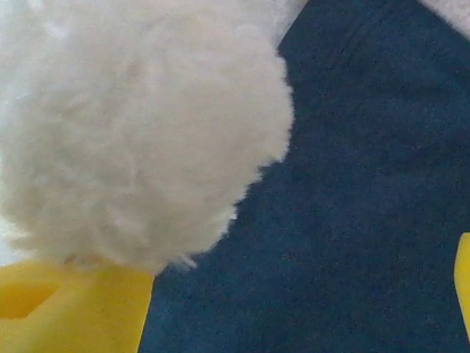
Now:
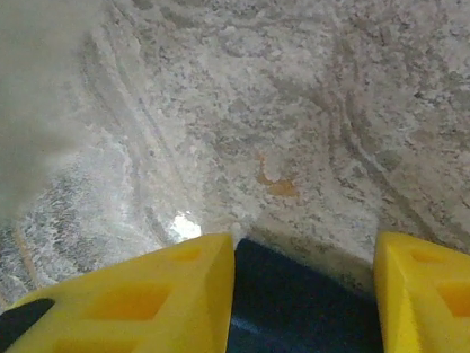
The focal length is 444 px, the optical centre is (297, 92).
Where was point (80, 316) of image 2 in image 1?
on the gripper
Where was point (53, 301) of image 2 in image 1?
on the gripper
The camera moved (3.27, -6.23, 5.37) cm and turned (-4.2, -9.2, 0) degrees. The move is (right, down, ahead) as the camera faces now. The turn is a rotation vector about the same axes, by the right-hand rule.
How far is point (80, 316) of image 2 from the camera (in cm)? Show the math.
Match in image 1: it moves with the camera, so can't triangulate
Depth by eye ~ 6.0 cm
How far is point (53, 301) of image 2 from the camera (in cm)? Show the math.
Match in image 1: it moves with the camera, so can't triangulate
Depth by eye ~ 6.3 cm
